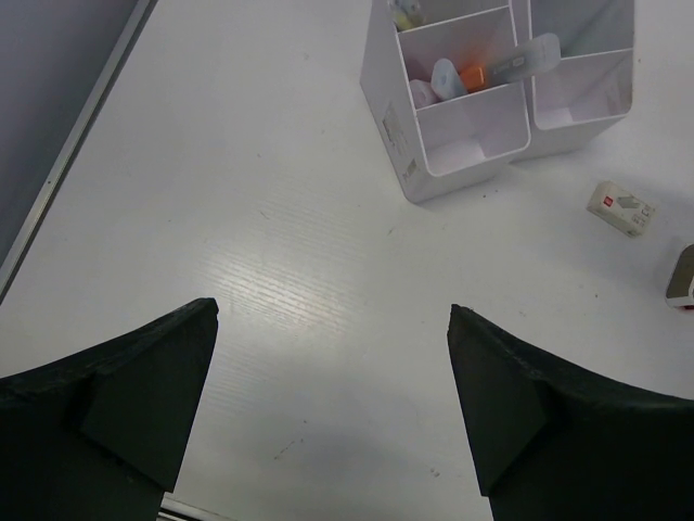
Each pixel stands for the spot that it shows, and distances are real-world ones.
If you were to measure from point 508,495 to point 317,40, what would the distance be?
0.433 m

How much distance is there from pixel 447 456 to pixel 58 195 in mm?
406

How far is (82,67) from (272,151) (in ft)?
0.668

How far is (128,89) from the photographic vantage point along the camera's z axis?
394mm

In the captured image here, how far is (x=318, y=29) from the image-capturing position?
42.4 cm

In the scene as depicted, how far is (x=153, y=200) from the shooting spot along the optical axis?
1.237 feet

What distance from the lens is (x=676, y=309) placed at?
40.6 centimetres

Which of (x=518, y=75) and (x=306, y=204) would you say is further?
(x=306, y=204)

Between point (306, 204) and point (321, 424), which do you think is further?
point (306, 204)

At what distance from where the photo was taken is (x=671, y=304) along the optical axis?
402 millimetres

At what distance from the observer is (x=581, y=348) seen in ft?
1.279

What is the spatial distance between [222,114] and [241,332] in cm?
20.3

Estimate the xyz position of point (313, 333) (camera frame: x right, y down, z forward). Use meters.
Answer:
(-0.029, 0.060, 0.369)

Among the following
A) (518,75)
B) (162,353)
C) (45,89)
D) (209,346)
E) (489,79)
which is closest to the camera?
(162,353)

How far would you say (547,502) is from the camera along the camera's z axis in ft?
0.250

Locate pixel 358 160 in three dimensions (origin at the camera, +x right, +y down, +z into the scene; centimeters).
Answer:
(1.1, -9.8, 40.3)

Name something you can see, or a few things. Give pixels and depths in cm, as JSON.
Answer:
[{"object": "bin", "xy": [396, 142], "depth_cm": 37.1}]

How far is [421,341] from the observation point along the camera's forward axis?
37.7 centimetres
